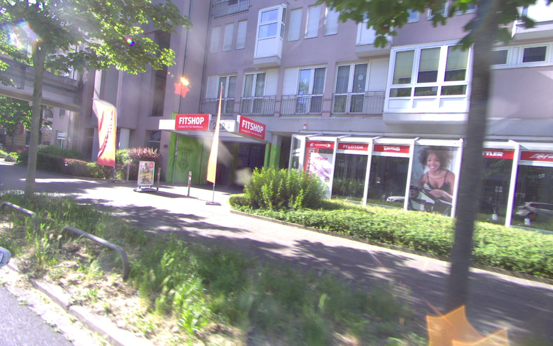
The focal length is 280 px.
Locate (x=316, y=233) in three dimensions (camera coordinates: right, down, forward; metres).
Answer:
(0.93, 1.19, 6.76)

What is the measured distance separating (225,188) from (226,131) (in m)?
4.95

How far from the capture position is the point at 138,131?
56.0 ft

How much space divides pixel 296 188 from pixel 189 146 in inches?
429

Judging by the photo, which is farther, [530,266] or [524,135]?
[524,135]

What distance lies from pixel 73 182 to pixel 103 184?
1056 mm

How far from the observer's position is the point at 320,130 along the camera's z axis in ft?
42.7

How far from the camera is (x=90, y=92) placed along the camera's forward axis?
20.5 m

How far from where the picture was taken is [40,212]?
226 inches

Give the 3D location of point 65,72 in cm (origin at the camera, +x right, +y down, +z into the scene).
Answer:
(-430, -210, 575)

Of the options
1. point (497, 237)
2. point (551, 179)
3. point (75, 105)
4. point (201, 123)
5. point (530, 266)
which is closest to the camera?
point (530, 266)

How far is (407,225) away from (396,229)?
40 cm

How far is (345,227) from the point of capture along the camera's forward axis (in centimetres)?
645

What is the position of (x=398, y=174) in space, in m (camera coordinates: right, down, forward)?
(6.86, -0.35, 16.21)

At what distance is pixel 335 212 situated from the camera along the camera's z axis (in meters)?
6.92

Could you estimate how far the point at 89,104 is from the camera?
20473 mm

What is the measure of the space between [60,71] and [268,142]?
927cm

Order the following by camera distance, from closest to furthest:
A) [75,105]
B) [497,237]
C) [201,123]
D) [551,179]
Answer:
1. [497,237]
2. [551,179]
3. [201,123]
4. [75,105]

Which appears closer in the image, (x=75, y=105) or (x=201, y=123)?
(x=201, y=123)

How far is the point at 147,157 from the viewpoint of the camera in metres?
15.0

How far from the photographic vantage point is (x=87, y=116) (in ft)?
67.3

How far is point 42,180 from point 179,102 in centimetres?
719
